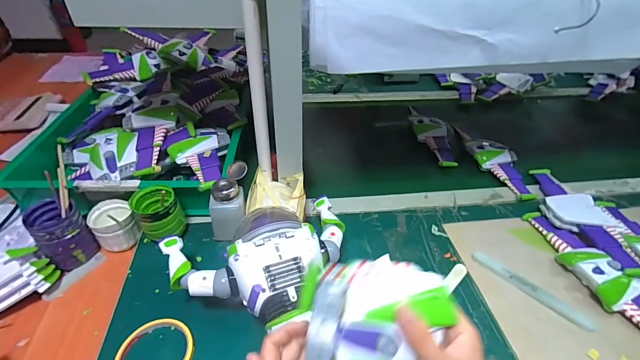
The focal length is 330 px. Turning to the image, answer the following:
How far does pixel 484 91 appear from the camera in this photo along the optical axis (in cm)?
97.8

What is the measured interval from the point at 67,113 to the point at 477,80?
1.059 meters

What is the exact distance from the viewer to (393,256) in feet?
1.763

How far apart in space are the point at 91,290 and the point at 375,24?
1.777ft

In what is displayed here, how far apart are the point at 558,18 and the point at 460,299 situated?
0.417 metres

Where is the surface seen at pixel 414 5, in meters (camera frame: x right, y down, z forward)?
(0.122, -0.226, 0.422)

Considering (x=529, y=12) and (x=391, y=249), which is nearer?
(x=529, y=12)

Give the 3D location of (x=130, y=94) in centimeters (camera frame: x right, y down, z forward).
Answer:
(-37.9, -17.2, 65.2)

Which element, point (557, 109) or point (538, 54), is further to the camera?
point (557, 109)

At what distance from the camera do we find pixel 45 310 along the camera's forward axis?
449 mm

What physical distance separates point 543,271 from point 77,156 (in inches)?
33.85

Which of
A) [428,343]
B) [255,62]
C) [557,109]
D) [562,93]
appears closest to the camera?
[428,343]

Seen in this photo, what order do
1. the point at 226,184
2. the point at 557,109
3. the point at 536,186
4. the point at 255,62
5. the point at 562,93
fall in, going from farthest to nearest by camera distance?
1. the point at 557,109
2. the point at 562,93
3. the point at 536,186
4. the point at 226,184
5. the point at 255,62

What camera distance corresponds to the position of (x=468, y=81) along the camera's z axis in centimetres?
100.5

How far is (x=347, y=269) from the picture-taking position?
0.259 meters

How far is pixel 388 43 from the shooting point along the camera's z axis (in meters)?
0.431

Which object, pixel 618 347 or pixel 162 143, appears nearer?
pixel 618 347

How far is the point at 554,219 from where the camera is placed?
1.951 feet

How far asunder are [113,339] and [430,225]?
0.511 metres

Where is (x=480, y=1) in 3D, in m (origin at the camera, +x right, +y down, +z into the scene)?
(0.206, -0.229, 0.419)

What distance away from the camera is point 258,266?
40.5 cm

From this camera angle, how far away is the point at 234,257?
16.13 inches

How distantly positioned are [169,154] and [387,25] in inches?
16.60
